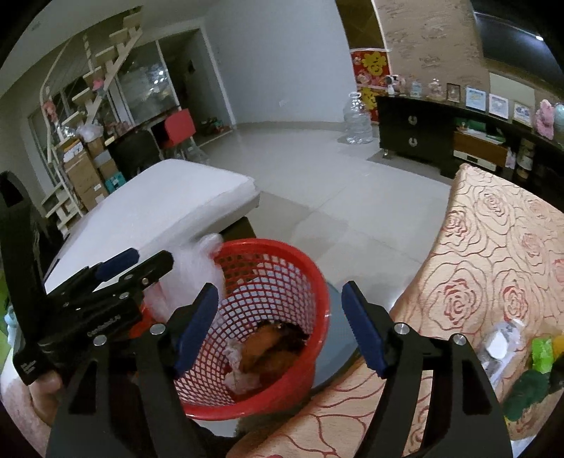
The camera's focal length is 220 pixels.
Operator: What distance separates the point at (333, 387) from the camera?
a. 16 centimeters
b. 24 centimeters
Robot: a
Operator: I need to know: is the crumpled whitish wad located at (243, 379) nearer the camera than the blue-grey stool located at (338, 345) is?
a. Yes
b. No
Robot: a
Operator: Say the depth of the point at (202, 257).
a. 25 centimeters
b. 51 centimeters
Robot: a
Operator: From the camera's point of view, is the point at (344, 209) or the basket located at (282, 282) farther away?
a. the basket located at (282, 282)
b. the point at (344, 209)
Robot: b
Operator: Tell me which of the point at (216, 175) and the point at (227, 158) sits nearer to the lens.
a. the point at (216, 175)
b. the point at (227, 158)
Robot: a
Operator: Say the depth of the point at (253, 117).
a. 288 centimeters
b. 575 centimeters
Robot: a
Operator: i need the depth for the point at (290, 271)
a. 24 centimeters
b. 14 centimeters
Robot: a
